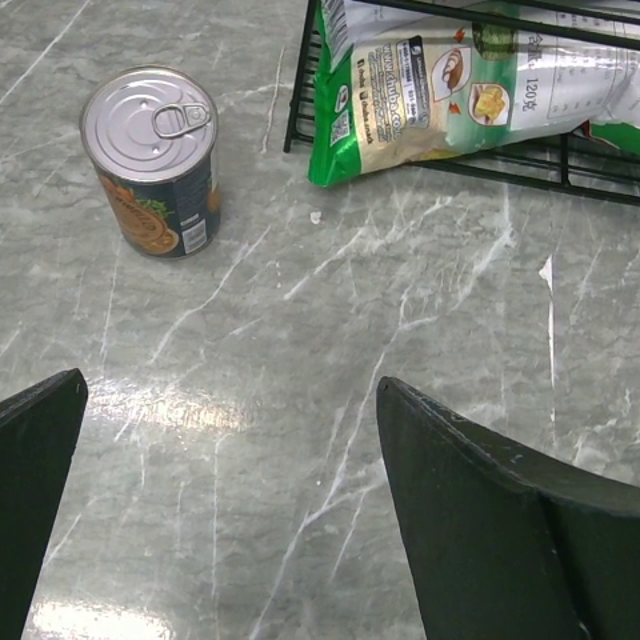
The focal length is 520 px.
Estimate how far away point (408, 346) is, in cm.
36.5
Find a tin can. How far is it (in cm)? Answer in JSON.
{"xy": [152, 162], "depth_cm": 27.8}
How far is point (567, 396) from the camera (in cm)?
35.9
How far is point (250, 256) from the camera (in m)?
0.378
